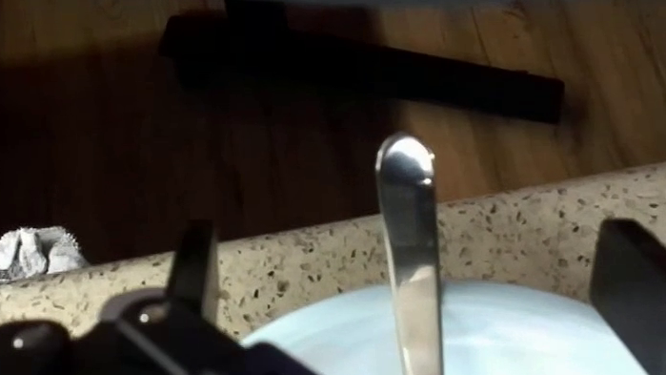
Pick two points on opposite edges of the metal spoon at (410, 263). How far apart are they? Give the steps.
Actual size: about 1.2 cm
Endpoints: (388, 265), (439, 262)
Size in pixels = sqrt((439 - 388)^2 + (265 - 262)^2) = 51 px
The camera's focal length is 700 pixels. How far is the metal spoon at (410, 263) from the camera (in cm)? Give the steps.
Distance = focal length * actual size / size in pixels = 700 * 1.2 / 51 = 16.5 cm
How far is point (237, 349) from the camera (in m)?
0.099
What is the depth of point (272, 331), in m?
0.170
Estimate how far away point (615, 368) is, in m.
0.172
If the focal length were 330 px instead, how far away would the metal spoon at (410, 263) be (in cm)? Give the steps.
Distance = focal length * actual size / size in pixels = 330 * 1.2 / 51 = 7.8 cm
